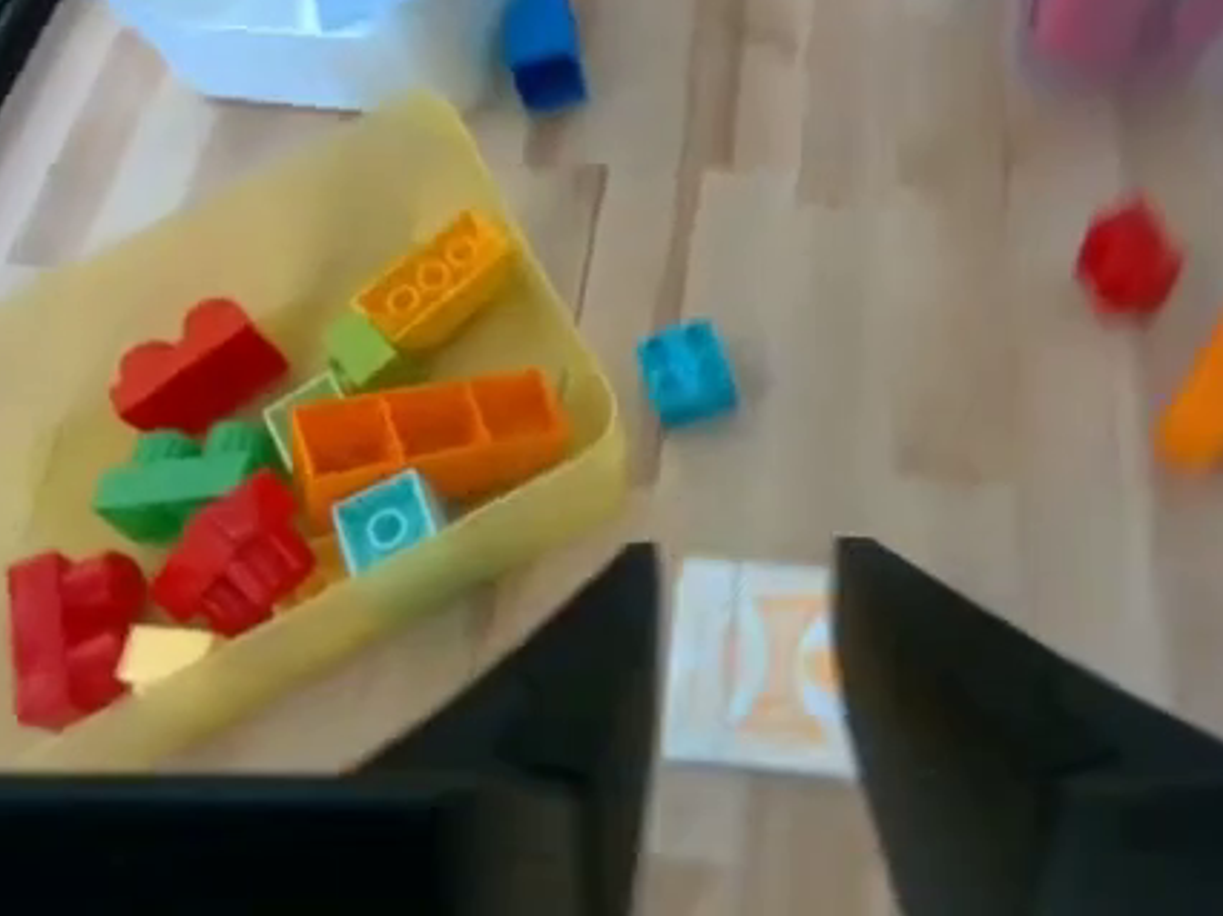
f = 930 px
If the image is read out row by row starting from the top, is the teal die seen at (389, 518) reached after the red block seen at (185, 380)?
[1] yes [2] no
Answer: [1] yes
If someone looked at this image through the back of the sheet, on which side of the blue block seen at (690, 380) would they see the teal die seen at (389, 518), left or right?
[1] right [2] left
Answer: [1] right
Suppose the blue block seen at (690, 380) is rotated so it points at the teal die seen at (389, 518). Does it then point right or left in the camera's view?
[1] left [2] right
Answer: [1] left
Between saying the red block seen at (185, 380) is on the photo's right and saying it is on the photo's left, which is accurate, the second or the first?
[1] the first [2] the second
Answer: [2] the second
